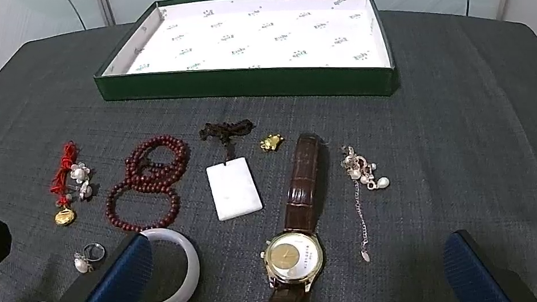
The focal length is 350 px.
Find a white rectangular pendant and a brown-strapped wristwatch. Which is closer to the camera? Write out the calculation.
White rectangular pendant: at (233, 186), depth ≈ 27.7 cm
Brown-strapped wristwatch: at (293, 256), depth ≈ 22.9 cm
Comparison: 22.9 < 27.7
Answer: brown-strapped wristwatch
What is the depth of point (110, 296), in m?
0.074
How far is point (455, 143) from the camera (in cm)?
30.7
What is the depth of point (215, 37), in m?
0.456
